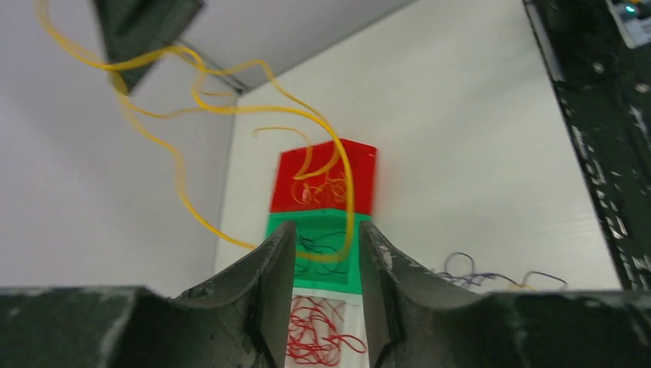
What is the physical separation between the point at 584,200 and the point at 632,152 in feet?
0.243

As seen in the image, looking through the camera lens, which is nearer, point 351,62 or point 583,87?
point 583,87

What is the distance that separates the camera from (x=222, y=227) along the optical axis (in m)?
0.792

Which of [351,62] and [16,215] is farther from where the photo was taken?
[351,62]

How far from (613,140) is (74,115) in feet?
2.833

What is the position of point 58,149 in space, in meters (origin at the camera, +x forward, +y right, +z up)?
(0.590, -0.490, 0.064)

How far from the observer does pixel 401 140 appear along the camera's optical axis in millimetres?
575

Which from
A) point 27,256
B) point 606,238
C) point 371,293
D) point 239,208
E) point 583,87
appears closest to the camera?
point 371,293

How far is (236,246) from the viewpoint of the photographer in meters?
0.740

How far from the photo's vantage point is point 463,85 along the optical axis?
1.773 ft

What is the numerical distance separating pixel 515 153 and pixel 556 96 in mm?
96

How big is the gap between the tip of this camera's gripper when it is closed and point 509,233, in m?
0.366

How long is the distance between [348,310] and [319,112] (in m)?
0.423

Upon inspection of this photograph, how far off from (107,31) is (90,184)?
20.53 inches

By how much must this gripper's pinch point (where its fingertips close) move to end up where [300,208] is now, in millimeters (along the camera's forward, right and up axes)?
(403, -49, -22)

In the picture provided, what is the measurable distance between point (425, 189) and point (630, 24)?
33.4 centimetres

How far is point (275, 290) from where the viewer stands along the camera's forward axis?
95mm

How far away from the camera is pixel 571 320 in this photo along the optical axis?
0.102ft

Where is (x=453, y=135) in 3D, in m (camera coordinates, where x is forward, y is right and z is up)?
(0.521, 0.192, 0.078)

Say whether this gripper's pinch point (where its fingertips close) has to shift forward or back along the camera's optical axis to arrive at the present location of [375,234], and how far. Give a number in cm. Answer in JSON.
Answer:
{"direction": "back", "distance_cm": 2.9}

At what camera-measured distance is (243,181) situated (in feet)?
2.629

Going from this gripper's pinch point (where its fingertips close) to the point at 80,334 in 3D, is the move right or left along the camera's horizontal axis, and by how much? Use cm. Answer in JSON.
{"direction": "left", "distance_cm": 2.1}

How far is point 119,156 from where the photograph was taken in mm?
672

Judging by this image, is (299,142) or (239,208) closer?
(299,142)

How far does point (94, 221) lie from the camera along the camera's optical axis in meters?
0.607

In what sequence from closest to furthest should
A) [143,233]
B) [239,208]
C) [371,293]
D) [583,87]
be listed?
[371,293] → [583,87] → [143,233] → [239,208]

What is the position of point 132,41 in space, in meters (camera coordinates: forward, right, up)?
(0.212, -0.128, 0.092)
